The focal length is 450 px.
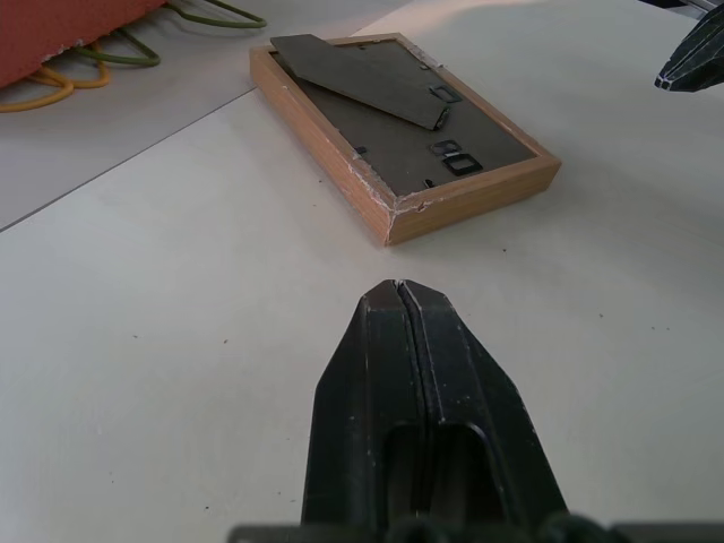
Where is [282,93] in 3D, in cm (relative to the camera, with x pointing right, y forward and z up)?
(-4.8, 26.6, 10.8)

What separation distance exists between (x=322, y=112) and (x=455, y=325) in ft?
0.691

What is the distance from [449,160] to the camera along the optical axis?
0.789 feet

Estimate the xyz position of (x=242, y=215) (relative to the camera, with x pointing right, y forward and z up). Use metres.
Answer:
(-0.060, 0.225, 0.029)

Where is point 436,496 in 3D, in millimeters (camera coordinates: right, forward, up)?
(11, 65, -33)

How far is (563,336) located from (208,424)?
0.154 meters

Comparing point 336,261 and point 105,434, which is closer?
point 105,434

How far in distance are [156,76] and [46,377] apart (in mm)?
217

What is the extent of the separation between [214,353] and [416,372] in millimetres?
128

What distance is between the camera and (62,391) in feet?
0.507

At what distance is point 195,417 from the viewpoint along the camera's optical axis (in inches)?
6.13

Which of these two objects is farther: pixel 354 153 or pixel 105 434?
pixel 354 153

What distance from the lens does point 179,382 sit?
6.42 inches

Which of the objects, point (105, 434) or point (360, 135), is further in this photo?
point (360, 135)

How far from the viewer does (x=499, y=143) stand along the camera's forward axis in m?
0.259

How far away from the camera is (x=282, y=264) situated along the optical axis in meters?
0.208

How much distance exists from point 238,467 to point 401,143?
17.8cm

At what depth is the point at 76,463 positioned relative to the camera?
5.55 inches

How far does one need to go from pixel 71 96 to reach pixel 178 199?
112 millimetres

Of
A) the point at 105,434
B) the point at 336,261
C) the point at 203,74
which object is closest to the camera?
the point at 105,434

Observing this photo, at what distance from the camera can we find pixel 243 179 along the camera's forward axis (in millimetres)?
242

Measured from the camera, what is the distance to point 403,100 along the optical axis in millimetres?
269

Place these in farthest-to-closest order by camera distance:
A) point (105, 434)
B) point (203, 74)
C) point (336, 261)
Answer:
point (203, 74), point (336, 261), point (105, 434)
